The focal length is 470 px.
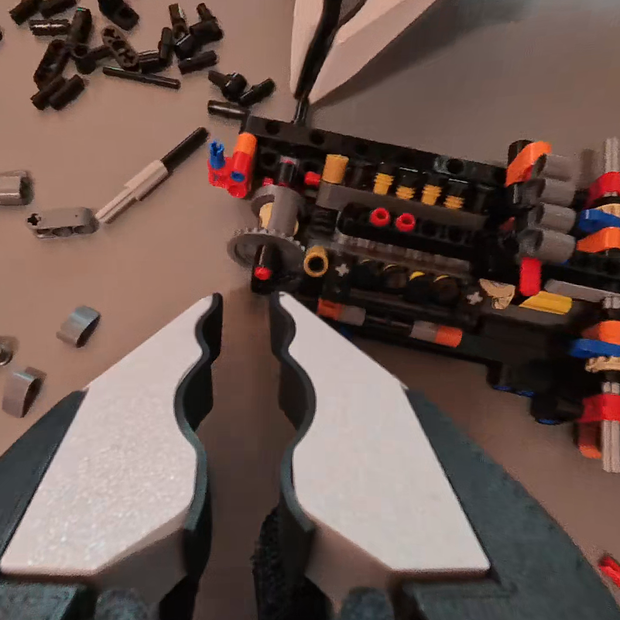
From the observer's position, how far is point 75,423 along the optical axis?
0.080 metres

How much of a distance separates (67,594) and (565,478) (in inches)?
6.60

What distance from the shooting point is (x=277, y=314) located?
4.88 inches

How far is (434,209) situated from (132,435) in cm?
11.7

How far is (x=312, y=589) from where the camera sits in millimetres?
146

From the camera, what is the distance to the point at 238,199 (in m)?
0.187

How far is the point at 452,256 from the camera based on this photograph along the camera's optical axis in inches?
6.25

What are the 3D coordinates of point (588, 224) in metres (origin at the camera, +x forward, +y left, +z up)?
(0.176, -0.091, 0.028)

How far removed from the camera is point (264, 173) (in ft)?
0.561

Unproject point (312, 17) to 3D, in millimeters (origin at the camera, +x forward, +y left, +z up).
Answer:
(176, 1, 102)

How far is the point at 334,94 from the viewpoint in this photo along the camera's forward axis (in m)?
0.209

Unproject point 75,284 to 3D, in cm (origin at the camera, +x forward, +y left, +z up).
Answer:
(16.6, 8.8, 0.9)

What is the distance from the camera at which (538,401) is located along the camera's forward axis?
0.555ft

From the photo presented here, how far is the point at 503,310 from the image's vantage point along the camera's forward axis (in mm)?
165
